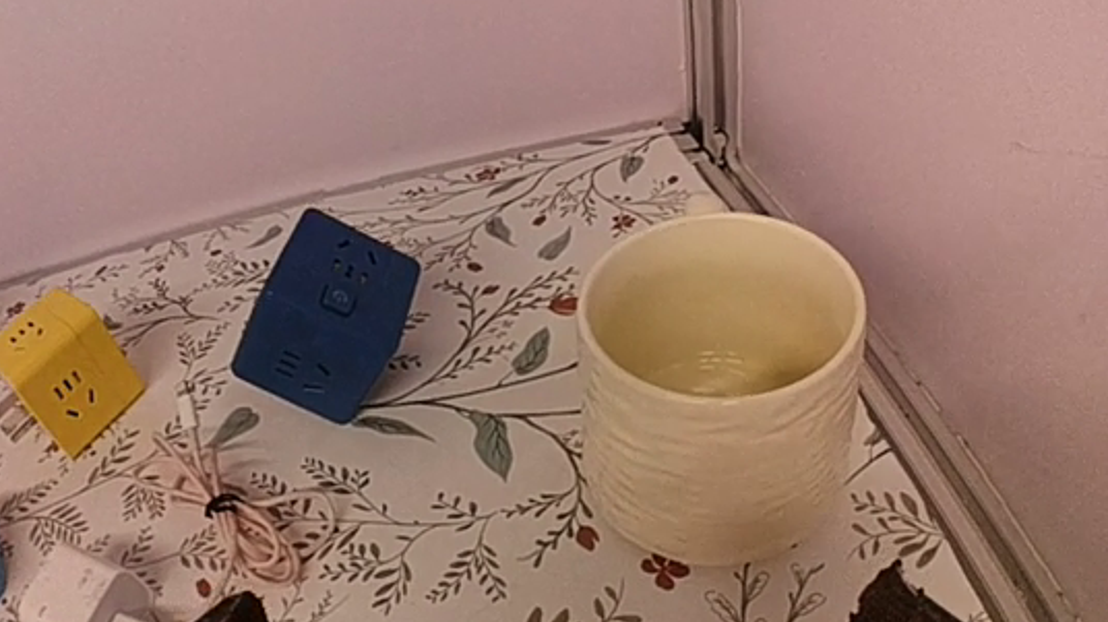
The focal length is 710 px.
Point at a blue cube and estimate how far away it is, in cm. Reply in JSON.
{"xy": [327, 315], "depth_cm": 26.3}
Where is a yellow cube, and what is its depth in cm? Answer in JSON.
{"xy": [63, 370], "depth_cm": 28.4}
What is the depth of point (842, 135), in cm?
36.4
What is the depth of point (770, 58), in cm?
42.7
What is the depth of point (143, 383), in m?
0.33
